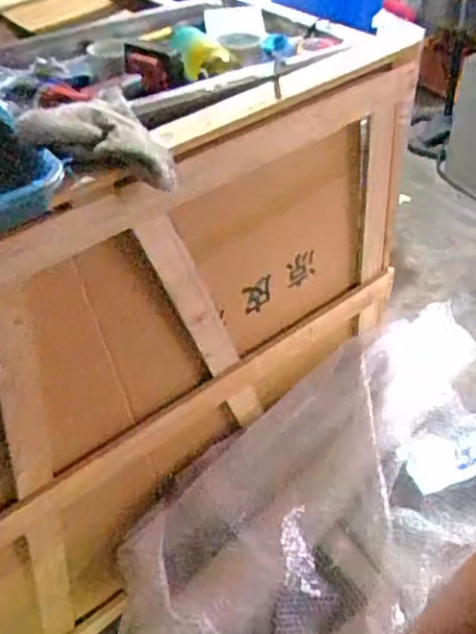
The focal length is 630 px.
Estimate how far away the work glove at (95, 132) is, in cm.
78.2
